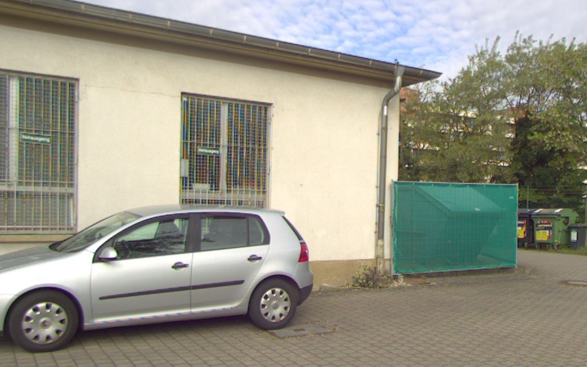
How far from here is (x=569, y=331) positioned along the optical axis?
23.4ft

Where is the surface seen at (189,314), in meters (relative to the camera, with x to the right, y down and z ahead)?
(-1.18, 1.45, 6.65)

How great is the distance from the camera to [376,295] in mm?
9529

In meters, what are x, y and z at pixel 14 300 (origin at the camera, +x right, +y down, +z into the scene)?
(-2.79, 1.15, 6.00)

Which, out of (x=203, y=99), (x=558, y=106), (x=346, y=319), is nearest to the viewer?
(x=346, y=319)

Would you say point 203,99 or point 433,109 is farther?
point 433,109

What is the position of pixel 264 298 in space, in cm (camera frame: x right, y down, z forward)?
(-35, 138, 715)

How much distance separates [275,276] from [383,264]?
4423 mm

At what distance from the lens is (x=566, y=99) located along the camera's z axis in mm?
37471

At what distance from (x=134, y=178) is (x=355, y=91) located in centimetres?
448

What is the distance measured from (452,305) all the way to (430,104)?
130 ft

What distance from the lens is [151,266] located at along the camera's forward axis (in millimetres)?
6517

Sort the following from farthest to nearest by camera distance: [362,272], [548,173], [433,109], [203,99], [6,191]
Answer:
[433,109], [548,173], [362,272], [203,99], [6,191]

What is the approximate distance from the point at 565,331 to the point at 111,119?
7.20 meters

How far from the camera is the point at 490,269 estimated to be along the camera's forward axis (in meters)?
12.8

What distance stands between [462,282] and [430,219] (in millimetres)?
1484

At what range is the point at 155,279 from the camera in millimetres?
6479

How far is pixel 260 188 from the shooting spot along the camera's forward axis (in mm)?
10591

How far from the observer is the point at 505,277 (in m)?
11.7

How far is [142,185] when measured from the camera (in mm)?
9293

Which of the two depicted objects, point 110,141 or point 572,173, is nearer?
point 110,141

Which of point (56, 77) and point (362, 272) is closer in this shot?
point (56, 77)

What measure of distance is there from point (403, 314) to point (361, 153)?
4.01 metres
